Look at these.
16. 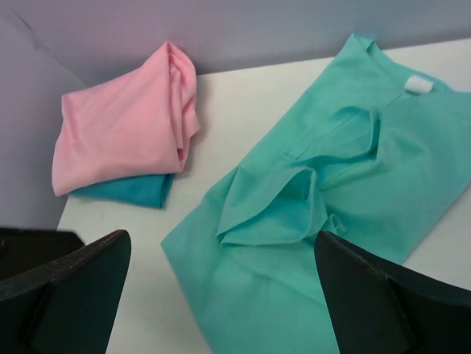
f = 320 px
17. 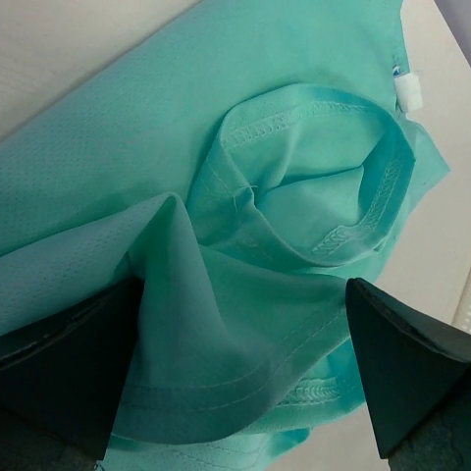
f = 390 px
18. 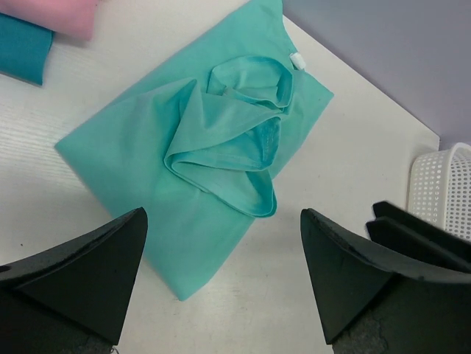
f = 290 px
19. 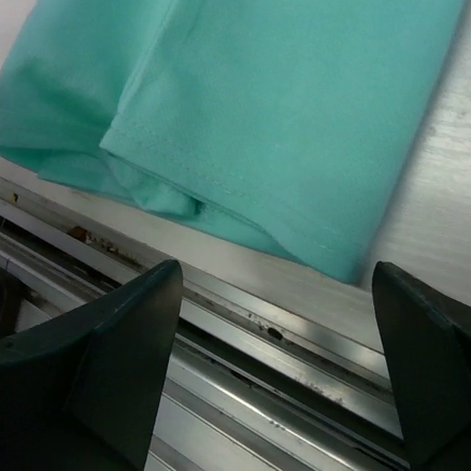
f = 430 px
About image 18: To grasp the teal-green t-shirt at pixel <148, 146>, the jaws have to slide left.
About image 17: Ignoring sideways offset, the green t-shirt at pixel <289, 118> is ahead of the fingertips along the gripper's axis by 5 cm.
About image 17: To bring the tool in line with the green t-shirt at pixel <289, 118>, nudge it right.
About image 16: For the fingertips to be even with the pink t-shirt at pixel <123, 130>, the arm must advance 27 cm.
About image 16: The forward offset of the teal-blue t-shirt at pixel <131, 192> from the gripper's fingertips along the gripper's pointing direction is 20 cm.
